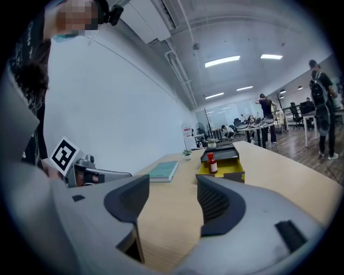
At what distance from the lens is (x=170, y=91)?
2.413m

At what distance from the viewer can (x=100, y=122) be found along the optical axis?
0.496m

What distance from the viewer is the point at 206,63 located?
1.853 meters

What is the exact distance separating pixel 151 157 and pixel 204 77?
485.6 cm

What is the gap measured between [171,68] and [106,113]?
334.6cm

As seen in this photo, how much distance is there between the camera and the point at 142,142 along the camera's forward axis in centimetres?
89.2

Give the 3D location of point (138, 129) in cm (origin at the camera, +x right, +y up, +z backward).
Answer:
(-38.4, 7.5, -87.8)

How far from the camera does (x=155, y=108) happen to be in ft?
4.365

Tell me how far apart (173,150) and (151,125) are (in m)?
0.717

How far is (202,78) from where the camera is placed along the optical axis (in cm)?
376.8

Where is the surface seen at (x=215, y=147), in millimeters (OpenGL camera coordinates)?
(325, -88, -564)

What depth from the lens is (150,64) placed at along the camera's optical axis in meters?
1.538

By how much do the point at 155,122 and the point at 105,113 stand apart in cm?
76.0

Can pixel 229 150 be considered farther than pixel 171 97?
No

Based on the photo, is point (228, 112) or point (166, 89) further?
point (228, 112)

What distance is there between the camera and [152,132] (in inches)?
43.97

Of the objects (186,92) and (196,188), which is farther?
(186,92)

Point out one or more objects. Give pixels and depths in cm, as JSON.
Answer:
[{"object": "bottle", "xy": [211, 161], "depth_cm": 37.1}]
